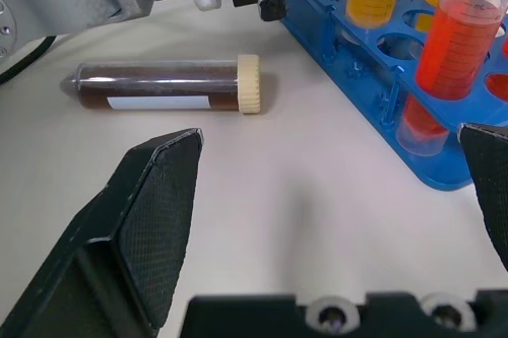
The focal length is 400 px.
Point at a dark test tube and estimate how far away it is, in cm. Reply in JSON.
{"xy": [165, 86], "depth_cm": 21.8}
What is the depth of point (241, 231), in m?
0.18
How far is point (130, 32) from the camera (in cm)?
29.1
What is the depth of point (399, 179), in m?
0.21
